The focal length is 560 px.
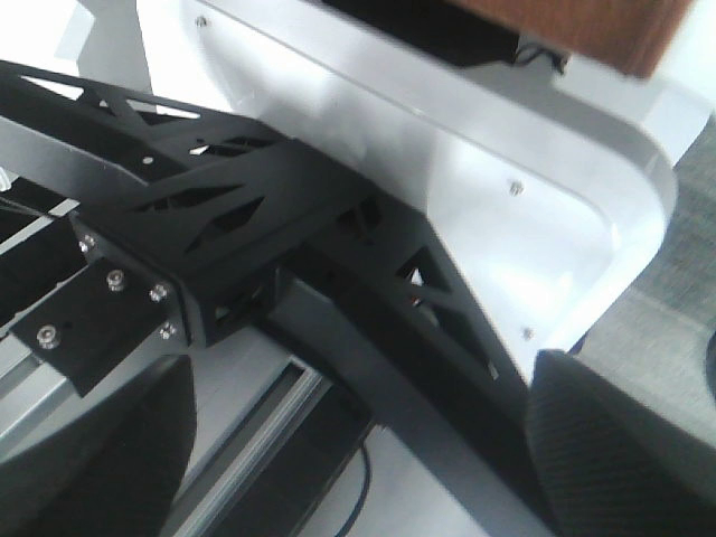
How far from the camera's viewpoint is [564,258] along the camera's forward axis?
1.462 feet

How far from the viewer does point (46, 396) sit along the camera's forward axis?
10.85 inches

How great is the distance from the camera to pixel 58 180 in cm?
41.1

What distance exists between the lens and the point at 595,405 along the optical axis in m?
0.093

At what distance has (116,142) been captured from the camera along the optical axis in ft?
1.287

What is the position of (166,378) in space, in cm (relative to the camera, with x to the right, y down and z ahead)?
(-3.6, 2.4, 10.4)

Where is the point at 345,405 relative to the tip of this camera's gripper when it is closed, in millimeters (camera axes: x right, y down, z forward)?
(-10, 88, 307)

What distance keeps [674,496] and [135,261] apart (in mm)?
280

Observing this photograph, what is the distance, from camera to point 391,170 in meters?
0.491

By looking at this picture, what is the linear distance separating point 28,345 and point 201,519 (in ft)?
0.589

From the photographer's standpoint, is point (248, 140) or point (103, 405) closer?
point (103, 405)

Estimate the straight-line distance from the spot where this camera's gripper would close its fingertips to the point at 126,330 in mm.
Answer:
221

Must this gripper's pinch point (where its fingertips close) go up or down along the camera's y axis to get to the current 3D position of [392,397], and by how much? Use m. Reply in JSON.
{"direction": "down", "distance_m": 0.060}

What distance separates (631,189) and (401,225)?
172mm

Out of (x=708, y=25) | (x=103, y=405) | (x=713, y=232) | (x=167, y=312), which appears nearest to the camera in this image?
(x=103, y=405)

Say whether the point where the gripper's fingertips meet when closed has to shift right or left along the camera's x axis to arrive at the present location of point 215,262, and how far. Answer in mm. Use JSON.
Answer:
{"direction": "left", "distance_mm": 81}

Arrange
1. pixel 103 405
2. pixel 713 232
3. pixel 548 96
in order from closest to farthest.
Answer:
pixel 103 405, pixel 548 96, pixel 713 232

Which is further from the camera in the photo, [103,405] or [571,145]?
[571,145]

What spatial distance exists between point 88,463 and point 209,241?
263mm

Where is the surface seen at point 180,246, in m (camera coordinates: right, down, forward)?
(-0.100, -0.001, 0.315)

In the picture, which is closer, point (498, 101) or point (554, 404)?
point (554, 404)

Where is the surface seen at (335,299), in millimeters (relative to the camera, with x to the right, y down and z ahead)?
(-14, 31, 342)

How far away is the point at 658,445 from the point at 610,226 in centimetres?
36.9

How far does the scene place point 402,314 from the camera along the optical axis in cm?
34.3

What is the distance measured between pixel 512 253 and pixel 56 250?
0.346 meters

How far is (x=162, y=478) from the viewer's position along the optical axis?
0.105 meters

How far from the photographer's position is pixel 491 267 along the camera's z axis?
1.610 feet
